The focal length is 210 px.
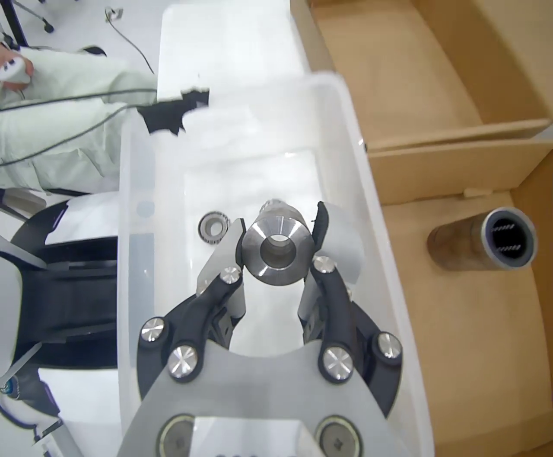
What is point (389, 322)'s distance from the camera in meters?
0.132

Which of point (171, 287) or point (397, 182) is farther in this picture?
point (171, 287)

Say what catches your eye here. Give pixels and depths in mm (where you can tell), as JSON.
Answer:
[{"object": "clear bin", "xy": [129, 217]}, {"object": "dark cylinder", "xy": [479, 245], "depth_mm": 150}, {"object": "small ring bearing", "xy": [213, 228]}, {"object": "silver metal sleeve", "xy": [277, 253], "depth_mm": 114}]

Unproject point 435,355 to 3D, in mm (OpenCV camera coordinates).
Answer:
(164, 135, 190)

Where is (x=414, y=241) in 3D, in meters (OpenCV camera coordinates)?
(0.156, 0.023, 0.217)

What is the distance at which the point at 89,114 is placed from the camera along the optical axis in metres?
0.420

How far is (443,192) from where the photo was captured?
21.3 centimetres

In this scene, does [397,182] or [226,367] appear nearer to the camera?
[226,367]

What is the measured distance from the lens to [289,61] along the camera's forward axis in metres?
0.292

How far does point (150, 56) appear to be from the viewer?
110.3 cm

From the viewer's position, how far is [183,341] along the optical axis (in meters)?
0.062

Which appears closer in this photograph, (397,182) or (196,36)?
(397,182)

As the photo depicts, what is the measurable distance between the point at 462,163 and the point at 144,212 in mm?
296

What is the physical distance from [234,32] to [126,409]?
1.532 ft

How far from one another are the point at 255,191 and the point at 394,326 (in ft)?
0.616

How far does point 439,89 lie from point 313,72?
0.170m

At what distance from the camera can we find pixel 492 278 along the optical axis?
198mm

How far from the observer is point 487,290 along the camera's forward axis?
0.645 feet
